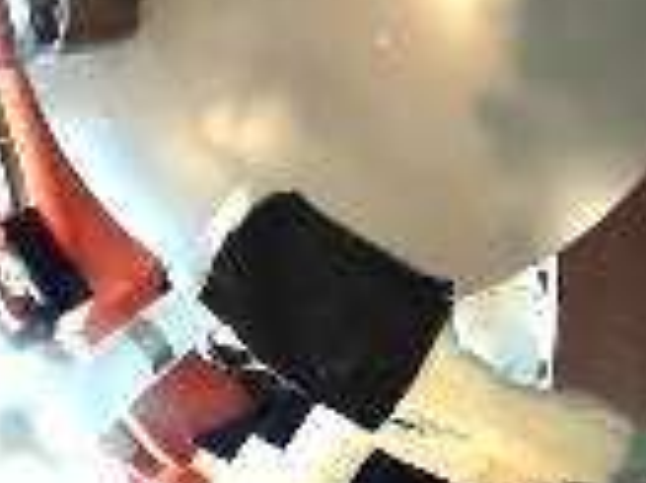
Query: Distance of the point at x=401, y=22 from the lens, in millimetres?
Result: About 223 mm.
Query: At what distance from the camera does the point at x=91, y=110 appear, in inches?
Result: About 16.6 in.
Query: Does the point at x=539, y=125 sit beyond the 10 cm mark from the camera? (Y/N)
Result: Y.
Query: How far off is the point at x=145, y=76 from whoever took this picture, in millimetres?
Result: About 346 mm.
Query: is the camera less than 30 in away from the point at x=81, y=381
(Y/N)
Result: Y.
